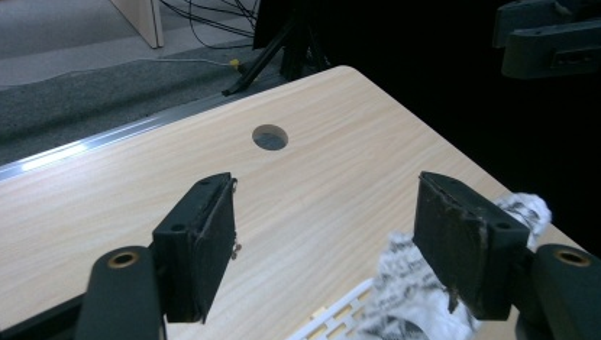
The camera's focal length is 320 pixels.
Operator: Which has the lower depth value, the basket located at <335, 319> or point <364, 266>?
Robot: The basket located at <335, 319>.
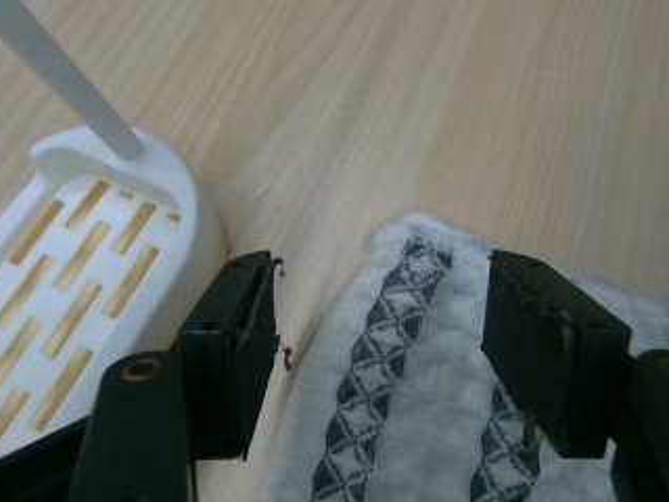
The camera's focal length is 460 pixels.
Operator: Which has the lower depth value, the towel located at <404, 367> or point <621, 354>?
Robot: Point <621, 354>.
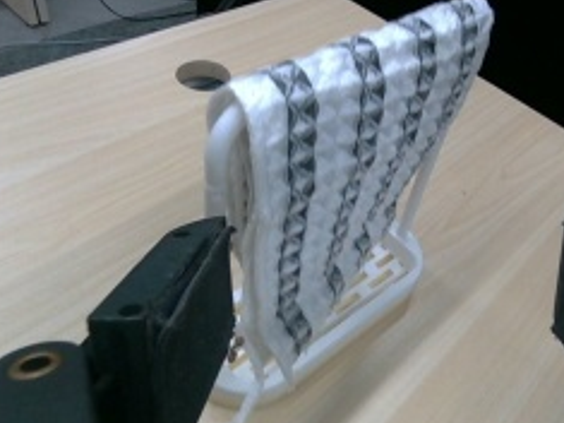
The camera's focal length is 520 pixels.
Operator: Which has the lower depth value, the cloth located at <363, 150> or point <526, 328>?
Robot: The cloth located at <363, 150>.
